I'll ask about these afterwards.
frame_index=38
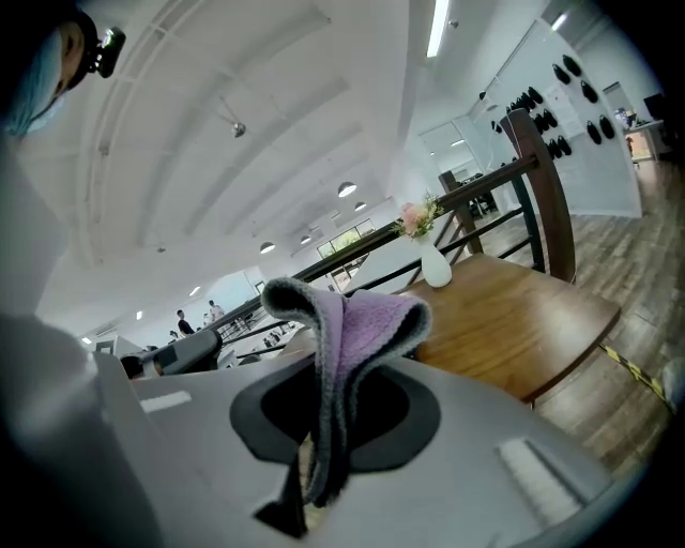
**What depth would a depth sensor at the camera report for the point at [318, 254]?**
638.0 centimetres

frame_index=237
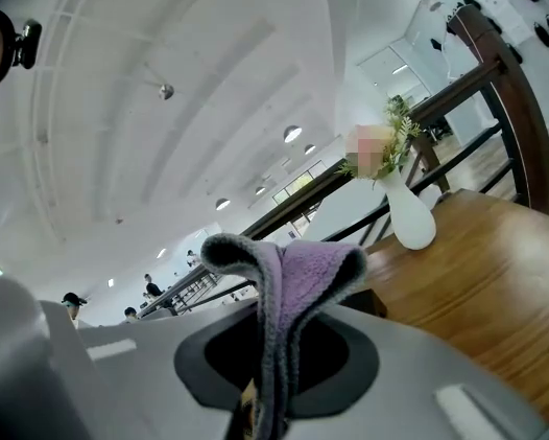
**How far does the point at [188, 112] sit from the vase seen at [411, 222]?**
425.6 centimetres

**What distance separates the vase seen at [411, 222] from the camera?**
33.3 centimetres

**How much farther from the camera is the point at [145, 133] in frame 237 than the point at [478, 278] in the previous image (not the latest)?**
226.1 centimetres

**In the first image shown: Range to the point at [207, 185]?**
304.2 centimetres

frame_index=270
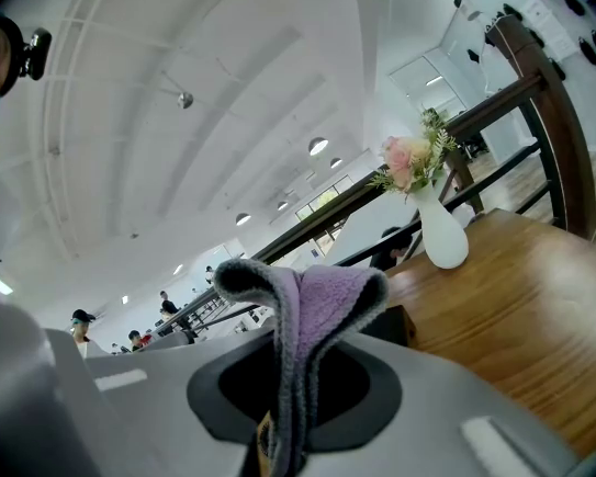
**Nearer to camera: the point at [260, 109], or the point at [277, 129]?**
the point at [260, 109]

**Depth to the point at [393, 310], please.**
24.3 centimetres

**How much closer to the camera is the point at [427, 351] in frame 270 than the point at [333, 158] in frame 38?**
381.1 centimetres

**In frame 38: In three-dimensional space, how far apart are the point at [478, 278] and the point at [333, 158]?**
482.8 centimetres

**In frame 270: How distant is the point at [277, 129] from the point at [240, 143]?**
100.2 centimetres

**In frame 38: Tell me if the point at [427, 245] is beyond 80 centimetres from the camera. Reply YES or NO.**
NO

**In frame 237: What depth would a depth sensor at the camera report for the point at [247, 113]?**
376.6 centimetres

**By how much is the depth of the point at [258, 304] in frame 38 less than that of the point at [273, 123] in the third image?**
259.7 centimetres

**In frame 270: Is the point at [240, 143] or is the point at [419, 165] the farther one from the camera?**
the point at [240, 143]

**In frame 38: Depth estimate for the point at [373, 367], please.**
7.5 centimetres

